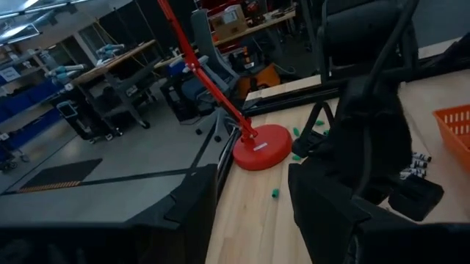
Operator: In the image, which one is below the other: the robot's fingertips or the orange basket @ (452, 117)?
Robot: The robot's fingertips.
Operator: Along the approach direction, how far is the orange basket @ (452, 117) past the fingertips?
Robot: 0.279 meters.
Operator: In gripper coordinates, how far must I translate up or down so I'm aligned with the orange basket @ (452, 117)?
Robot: Down by 0.052 meters.
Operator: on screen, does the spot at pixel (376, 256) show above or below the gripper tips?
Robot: Below.
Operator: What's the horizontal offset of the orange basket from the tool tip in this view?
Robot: Right by 0.346 meters.
